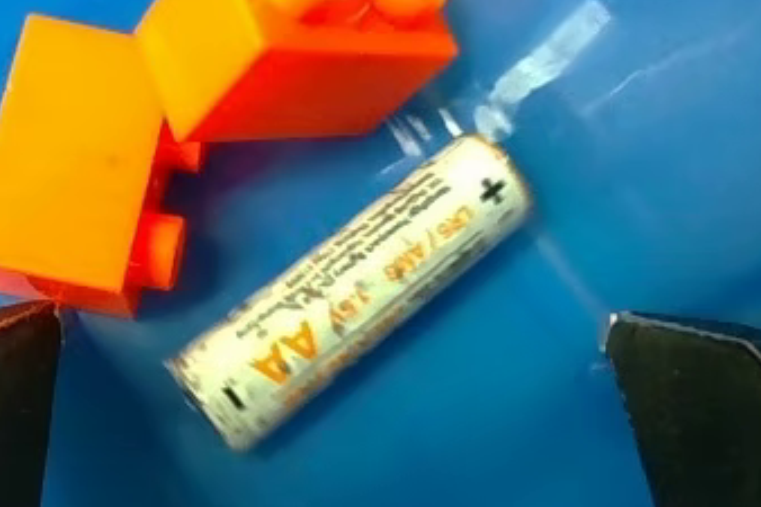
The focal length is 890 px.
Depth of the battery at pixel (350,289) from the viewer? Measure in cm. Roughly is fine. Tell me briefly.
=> The z-distance from the camera to the battery at pixel (350,289) is 10 centimeters.
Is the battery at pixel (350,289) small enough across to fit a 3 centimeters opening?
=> yes
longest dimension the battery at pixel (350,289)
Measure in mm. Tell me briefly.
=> End to end, the battery at pixel (350,289) spans about 46 millimeters.
